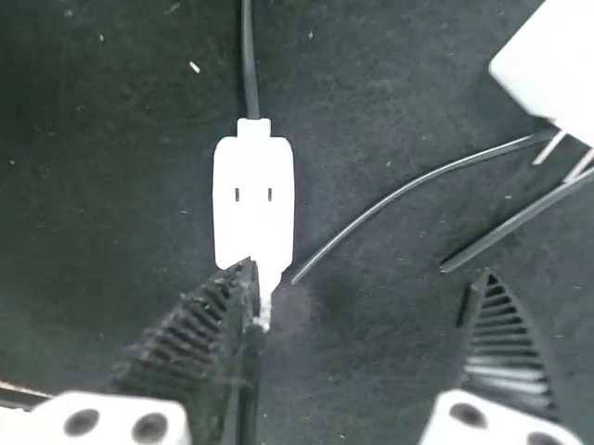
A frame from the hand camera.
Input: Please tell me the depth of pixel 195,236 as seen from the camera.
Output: 175 mm
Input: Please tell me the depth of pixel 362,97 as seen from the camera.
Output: 157 mm
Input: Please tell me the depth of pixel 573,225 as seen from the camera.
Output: 183 mm
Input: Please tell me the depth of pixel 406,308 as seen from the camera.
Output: 195 mm
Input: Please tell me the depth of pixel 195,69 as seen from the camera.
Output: 151 mm
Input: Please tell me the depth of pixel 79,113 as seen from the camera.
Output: 154 mm
